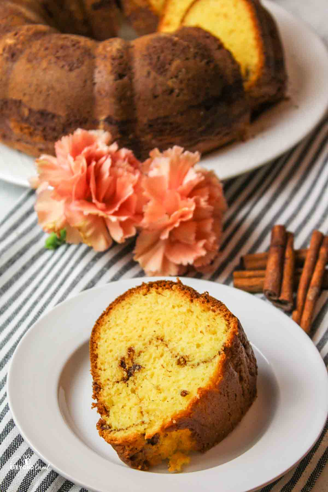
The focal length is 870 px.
**From the image, estimate how long the pink carnation flower at (178, 214) really is. Reply in plain English.**
Taking its longest dimension, the pink carnation flower at (178, 214) measures about 0.075m.

**Which of the cinnamon stick at (307, 274) and the bundt cake at (169, 373) is at the front, depth-wise? Reply in plain English.**
From the camera's viewpoint, the closer of the cinnamon stick at (307, 274) and the bundt cake at (169, 373) is the bundt cake.

**Let me know whether the bundt cake at (169, 373) exceeds 0.1m in width. Yes or no?**
No

**Depth reading at the pink carnation flower at (178, 214)? Reply in plain English.**
The camera sees the pink carnation flower at (178, 214) at a depth of 0.516m.

